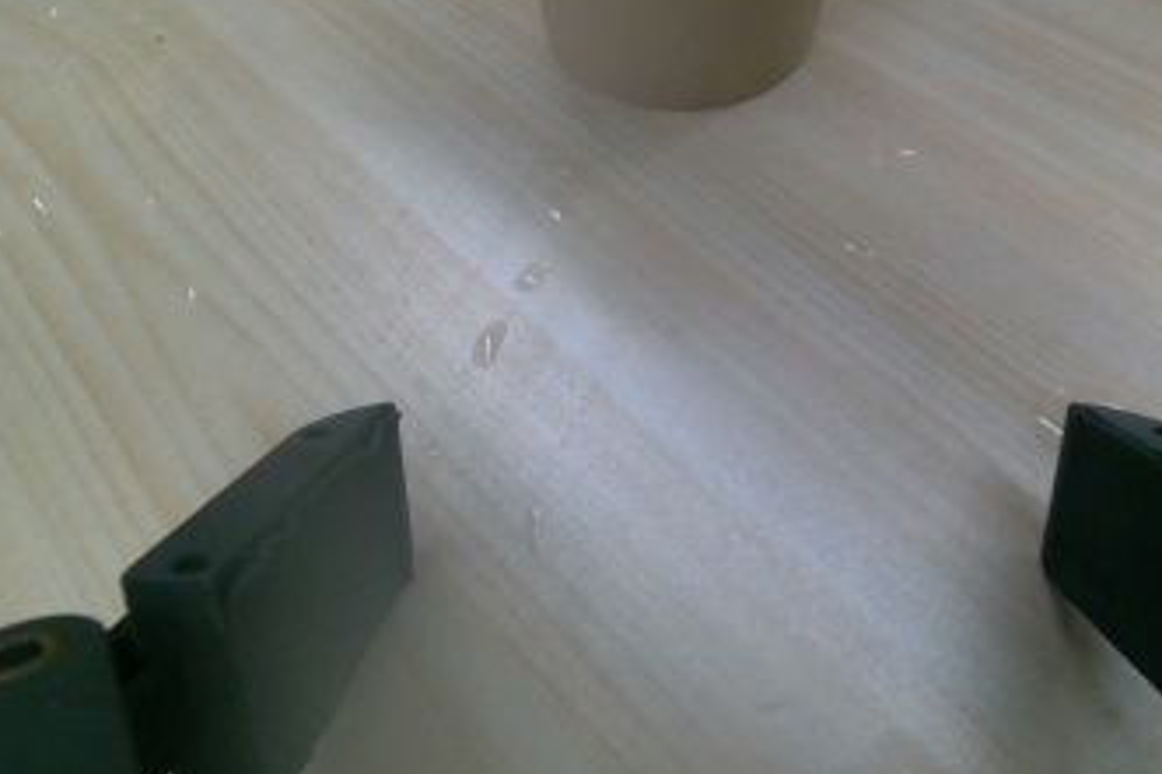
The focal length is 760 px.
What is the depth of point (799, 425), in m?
0.112
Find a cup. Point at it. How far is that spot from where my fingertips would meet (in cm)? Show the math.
Where the fingertips would meet: pixel (716, 456), depth ≈ 11.2 cm
Cup: pixel (680, 43), depth ≈ 12.7 cm
Ahead = object depth - fingertip depth = 12.7 - 11.2 = 1.5 cm
Right of the fingertips ≈ -0.5 cm
Down from the fingertips ≈ -6.8 cm
Straight-line distance = √(ahead² + right² + down²) = √(1.5² + (-0.5)² + (-6.8)²) = 7.0 cm
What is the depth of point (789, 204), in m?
0.131
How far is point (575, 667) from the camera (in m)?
0.096
